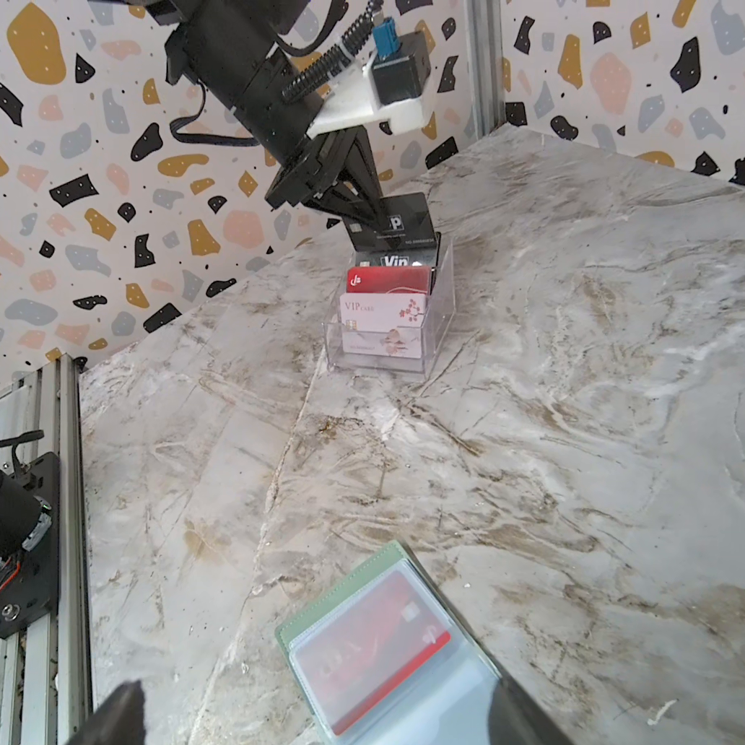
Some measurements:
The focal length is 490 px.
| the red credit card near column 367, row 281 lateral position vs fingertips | right 2.2 in |
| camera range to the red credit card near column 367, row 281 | 18.6 in |
